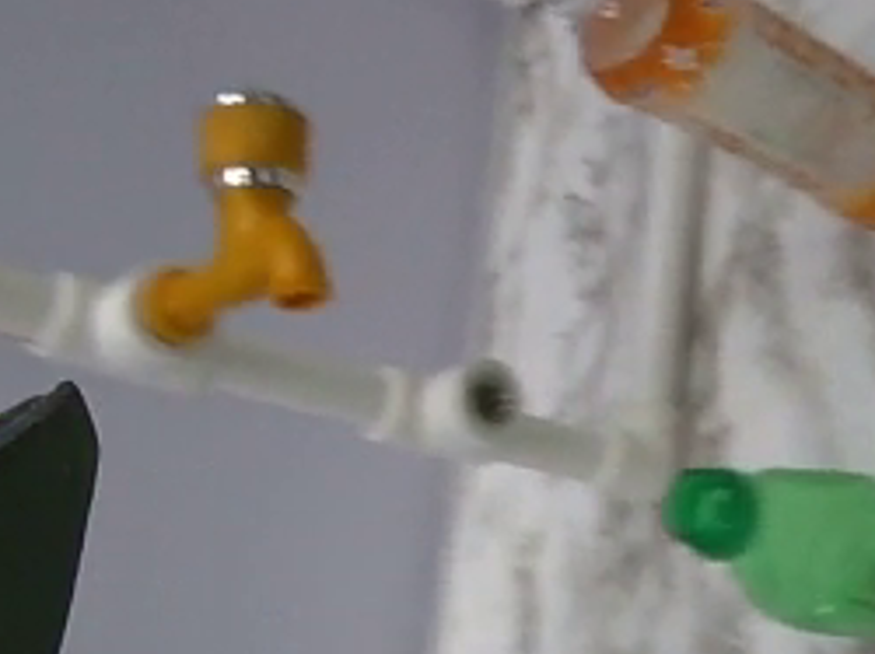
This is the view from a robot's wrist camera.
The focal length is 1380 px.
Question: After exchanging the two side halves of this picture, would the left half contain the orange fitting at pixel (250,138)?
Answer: no

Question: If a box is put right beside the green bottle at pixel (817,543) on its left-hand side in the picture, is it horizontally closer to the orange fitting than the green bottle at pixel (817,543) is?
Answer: yes

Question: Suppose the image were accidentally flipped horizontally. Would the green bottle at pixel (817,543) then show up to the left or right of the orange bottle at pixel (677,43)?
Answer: left

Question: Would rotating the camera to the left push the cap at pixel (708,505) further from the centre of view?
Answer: yes

